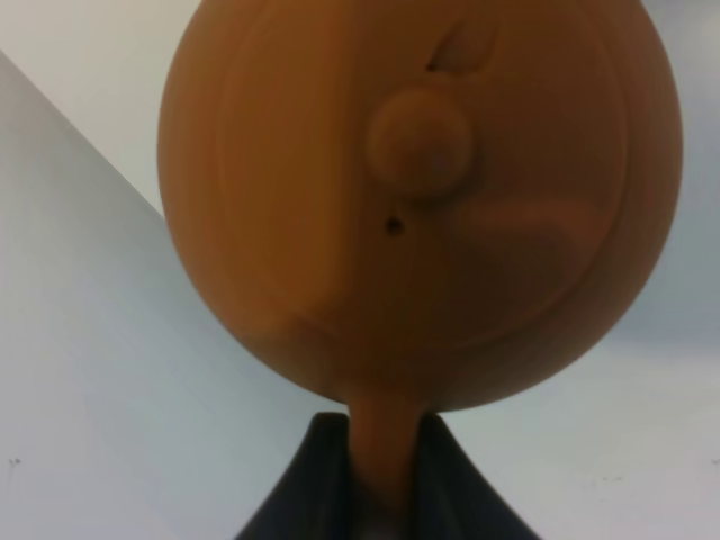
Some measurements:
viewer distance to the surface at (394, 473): 9.7 cm
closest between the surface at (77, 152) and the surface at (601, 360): The surface at (601, 360)
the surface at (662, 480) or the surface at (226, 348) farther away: The surface at (226, 348)
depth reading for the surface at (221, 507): 33.8 cm
